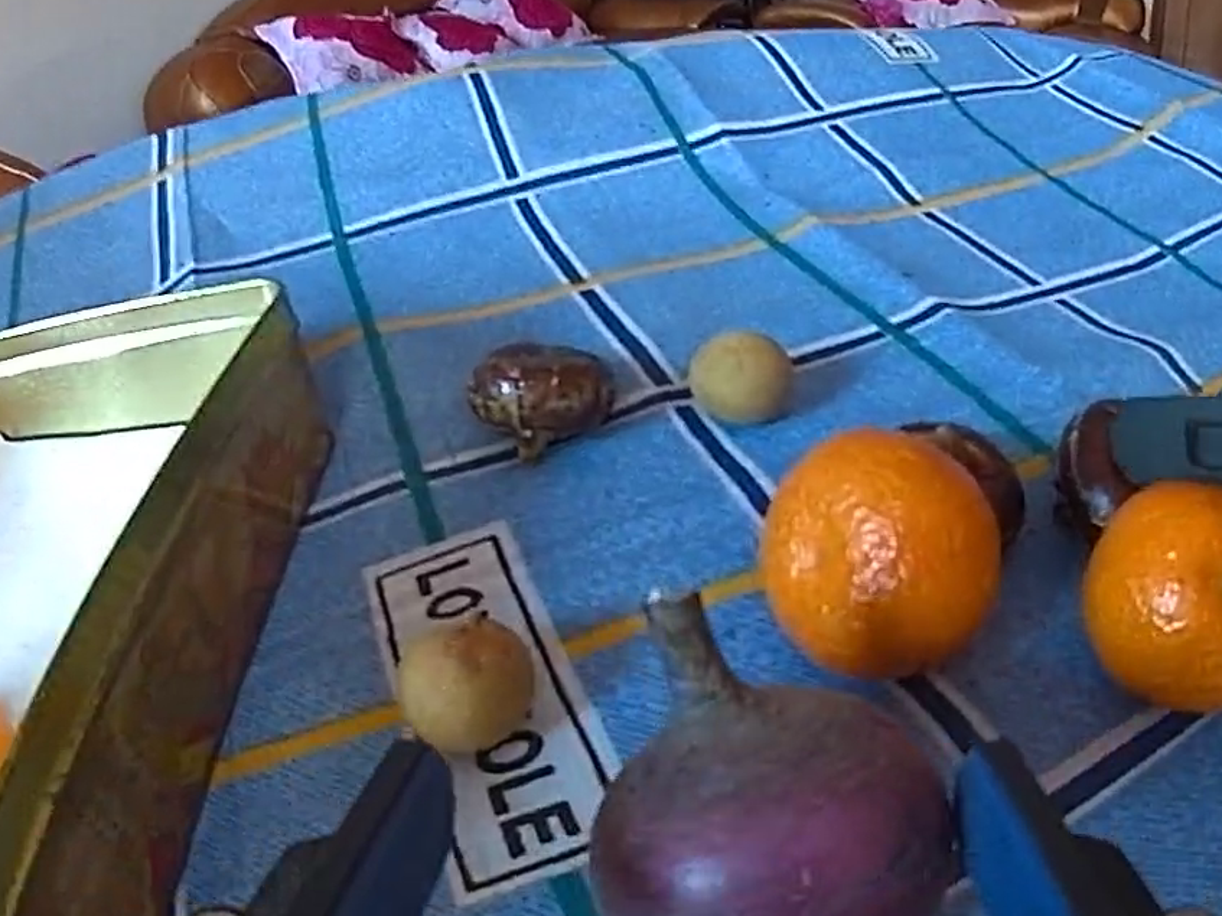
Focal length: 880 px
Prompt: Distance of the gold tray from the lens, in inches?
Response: In camera coordinates, the gold tray has a depth of 4.2 inches.

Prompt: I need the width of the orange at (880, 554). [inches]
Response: Edge to edge, the orange at (880, 554) spans 1.8 inches.

